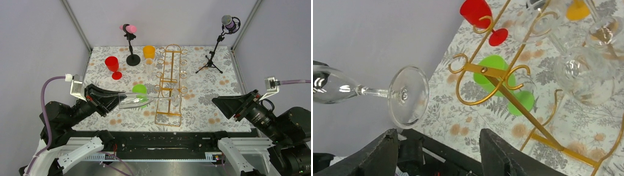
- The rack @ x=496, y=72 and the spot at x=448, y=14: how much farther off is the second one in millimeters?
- 765 millimeters
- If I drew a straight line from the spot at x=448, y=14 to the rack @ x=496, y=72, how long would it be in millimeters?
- 826 millimeters
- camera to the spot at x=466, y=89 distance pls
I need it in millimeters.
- 875 millimeters
